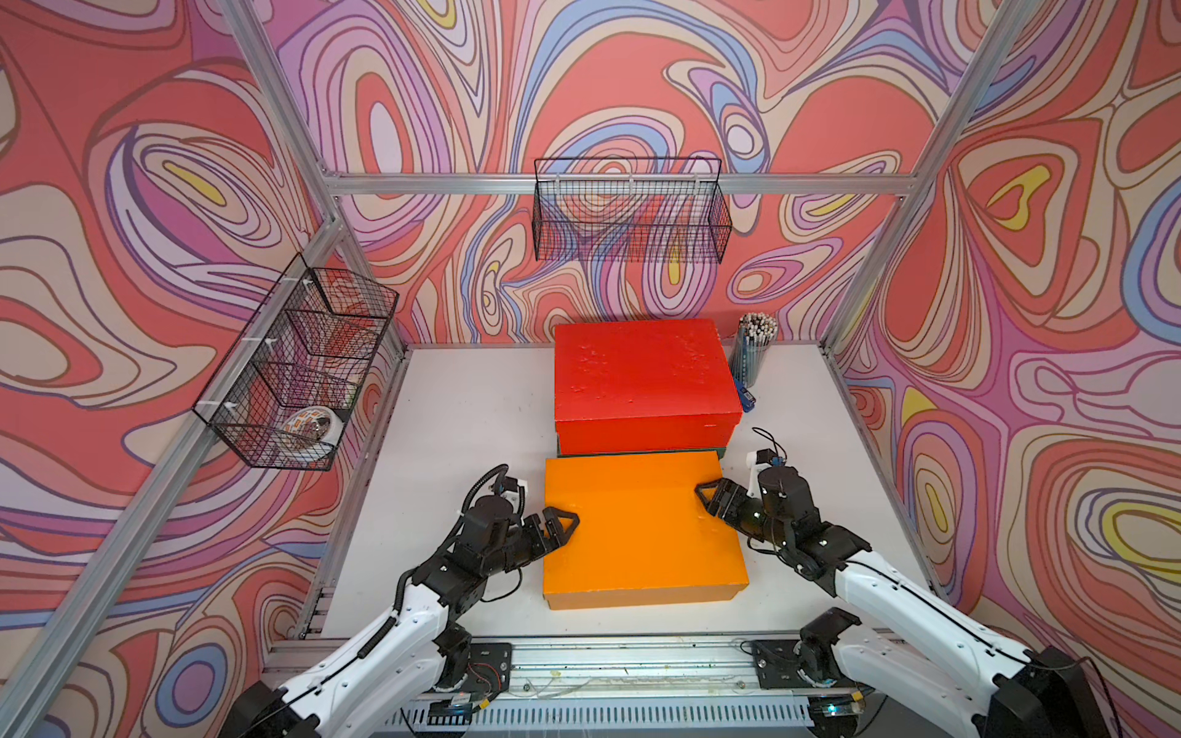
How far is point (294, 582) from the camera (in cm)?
83.0
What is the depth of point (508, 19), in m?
0.736
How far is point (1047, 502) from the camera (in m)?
0.662
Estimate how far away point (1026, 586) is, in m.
0.697
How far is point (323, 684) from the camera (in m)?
0.451
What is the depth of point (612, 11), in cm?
73.2
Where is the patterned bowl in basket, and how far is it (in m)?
(310, 433), 0.709 m
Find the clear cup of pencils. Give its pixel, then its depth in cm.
(756, 333), 100.1 cm
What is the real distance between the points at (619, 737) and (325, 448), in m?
0.635
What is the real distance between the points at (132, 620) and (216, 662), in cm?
16.8
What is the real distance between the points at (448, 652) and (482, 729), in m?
0.181
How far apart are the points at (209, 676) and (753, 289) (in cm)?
126.2
